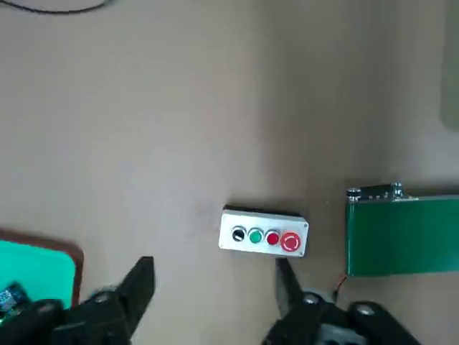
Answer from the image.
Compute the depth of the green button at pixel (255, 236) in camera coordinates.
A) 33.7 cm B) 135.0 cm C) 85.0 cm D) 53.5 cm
D
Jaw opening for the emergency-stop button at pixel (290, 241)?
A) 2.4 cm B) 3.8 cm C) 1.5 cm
B
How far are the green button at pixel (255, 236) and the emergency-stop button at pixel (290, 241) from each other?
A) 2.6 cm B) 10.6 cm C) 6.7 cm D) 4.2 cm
C
